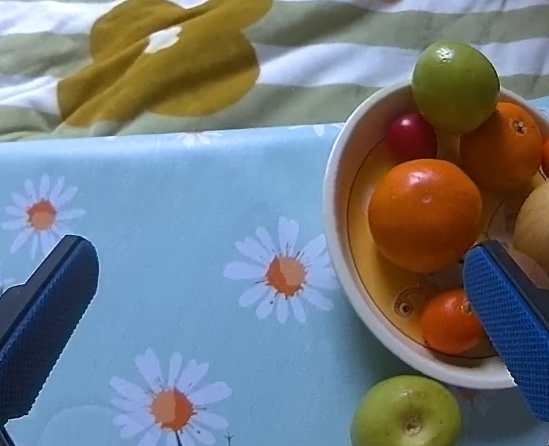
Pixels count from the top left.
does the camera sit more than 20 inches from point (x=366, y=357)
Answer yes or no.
no
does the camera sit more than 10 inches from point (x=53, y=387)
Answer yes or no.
no
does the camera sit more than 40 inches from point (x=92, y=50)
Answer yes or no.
no
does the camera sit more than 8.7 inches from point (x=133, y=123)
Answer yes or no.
yes
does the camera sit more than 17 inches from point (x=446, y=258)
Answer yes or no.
no
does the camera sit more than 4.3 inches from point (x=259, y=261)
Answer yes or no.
yes
